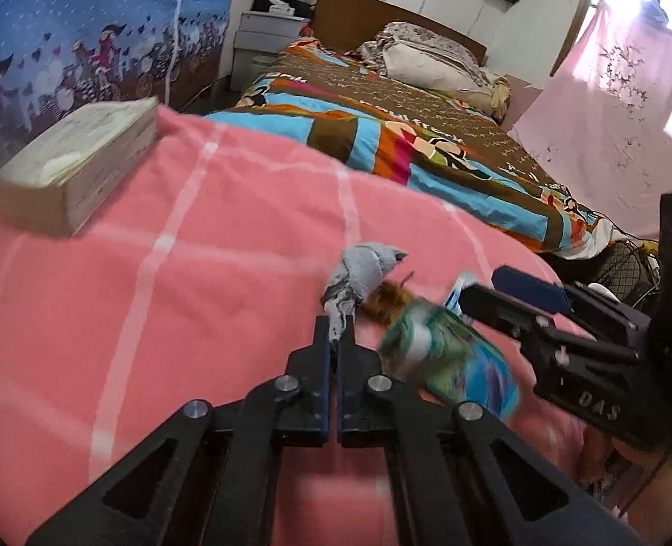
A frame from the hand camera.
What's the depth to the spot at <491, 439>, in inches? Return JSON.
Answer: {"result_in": 2.2}
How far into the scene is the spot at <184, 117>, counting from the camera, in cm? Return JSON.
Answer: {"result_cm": 19.7}
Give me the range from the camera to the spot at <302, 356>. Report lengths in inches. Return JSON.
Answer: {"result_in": 3.7}
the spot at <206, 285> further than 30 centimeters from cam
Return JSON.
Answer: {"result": false}
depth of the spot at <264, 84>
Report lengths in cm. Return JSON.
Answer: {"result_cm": 67.6}
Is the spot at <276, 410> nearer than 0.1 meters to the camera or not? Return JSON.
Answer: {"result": true}
